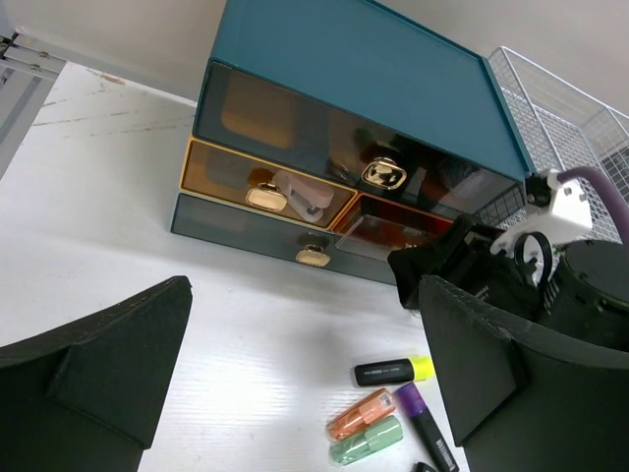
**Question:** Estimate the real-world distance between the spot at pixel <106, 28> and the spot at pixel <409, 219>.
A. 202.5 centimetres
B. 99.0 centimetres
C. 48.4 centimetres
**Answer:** C

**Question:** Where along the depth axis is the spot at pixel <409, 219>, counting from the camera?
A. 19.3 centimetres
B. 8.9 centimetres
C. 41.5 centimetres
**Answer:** C

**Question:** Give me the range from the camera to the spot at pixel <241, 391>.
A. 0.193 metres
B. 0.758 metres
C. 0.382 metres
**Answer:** C

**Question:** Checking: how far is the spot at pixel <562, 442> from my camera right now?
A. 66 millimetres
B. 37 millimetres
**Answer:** A

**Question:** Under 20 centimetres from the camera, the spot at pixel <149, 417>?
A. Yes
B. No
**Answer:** A

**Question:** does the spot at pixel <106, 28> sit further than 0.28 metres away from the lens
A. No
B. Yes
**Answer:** B

